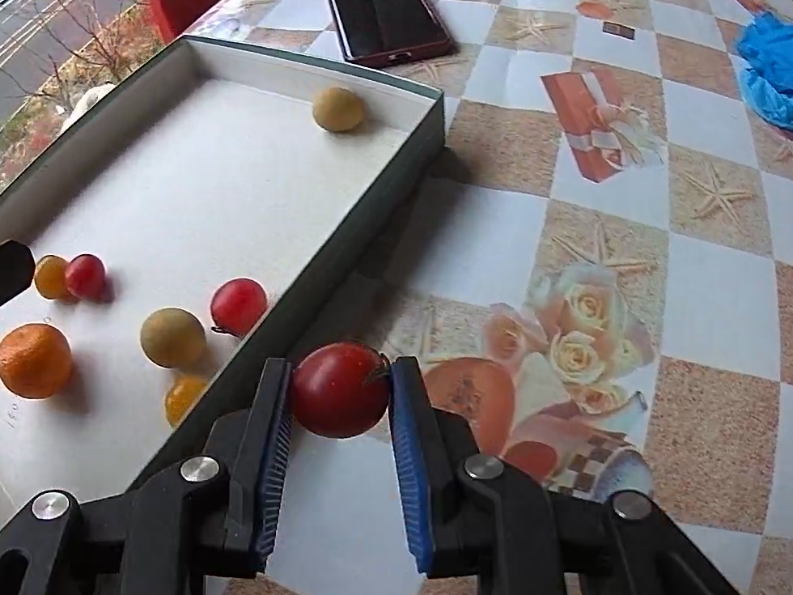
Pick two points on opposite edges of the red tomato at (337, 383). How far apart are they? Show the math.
Actual size ≈ 2.2 cm
Opposite edges: (333, 343), (344, 437)
Apparent size = √((344 - 333)² + (437 - 343)²) = 95 px
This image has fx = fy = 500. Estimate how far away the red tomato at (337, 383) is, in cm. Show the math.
Depth = focal length × actual size / apparent size = 500 × 2.2 / 95 = 11.6 cm
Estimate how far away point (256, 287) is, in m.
0.20
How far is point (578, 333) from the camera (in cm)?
18.4
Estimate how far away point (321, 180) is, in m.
0.26
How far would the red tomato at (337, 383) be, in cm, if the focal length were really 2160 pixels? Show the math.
Depth = focal length × actual size / apparent size = 2160 × 2.2 / 95 = 50.0 cm
